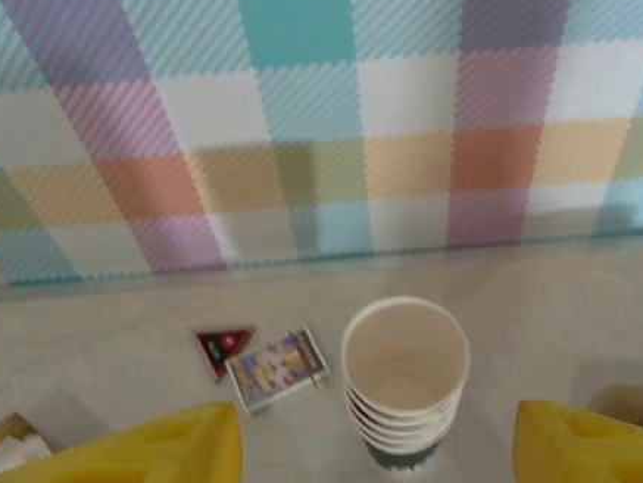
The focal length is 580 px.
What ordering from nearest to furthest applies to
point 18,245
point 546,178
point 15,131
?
point 15,131 → point 546,178 → point 18,245

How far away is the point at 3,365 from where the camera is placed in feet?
2.10

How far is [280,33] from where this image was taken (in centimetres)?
46.4

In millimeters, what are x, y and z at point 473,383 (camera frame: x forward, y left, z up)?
(562, -149, -139)

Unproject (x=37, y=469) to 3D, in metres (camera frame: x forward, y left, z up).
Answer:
(0.074, 0.034, -0.027)

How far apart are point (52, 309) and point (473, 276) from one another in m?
0.47

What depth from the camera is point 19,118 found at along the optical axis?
53.3 centimetres

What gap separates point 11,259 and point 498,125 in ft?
1.84

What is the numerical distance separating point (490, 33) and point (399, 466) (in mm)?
370

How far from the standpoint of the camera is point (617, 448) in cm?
7.1

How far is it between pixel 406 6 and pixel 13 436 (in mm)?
509

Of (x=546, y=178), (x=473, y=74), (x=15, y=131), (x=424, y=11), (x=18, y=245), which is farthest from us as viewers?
(x=18, y=245)

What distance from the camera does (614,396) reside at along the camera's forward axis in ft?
1.53

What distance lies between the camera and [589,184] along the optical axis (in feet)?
1.98

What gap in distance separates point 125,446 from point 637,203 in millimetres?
674

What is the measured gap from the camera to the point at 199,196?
61.3 centimetres

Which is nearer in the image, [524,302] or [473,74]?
[473,74]

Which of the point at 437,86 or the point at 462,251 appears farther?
the point at 462,251

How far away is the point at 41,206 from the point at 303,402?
0.34 meters

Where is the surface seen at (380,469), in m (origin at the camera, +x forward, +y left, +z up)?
(0.525, -0.054, -0.204)

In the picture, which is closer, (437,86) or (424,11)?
(424,11)

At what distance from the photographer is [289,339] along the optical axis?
596 millimetres

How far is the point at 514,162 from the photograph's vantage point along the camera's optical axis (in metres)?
0.58
